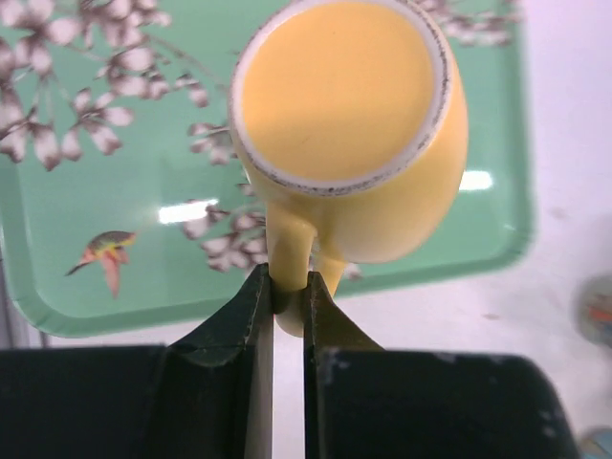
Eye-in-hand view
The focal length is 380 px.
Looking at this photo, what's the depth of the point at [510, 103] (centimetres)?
36.2 cm.
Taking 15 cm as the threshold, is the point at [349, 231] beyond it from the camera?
Nope.
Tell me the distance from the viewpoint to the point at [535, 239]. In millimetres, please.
379 mm.
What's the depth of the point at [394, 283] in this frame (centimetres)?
34.5 cm.
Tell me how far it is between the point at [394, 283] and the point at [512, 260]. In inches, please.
4.9 in.
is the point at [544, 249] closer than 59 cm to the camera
Yep.
